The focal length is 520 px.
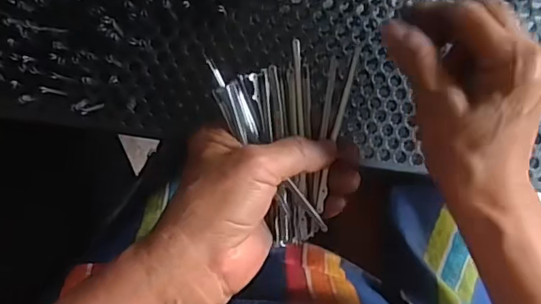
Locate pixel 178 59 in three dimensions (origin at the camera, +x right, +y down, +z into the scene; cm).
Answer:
(-6.2, -6.3, 35.0)

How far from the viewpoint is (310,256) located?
45.3 cm

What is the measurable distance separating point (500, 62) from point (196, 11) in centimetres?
19.3

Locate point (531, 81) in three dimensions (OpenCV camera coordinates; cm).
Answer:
(12.9, -3.5, 25.4)

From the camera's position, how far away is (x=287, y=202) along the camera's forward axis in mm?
318

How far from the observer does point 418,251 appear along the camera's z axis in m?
0.46

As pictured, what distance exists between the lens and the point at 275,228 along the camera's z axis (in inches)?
12.50

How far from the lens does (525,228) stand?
27.9cm

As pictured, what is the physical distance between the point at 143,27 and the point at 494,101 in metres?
0.22

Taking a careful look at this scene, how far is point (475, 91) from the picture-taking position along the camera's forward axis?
262 mm

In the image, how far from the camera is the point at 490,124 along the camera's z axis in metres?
0.26

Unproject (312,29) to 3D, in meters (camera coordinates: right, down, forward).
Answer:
(0.030, -0.085, 0.356)

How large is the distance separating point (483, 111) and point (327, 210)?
0.11m

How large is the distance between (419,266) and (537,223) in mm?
181

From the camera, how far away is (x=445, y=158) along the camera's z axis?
272 millimetres

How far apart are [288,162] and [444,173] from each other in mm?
83

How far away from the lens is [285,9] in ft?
1.15

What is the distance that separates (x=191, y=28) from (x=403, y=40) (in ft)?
0.48
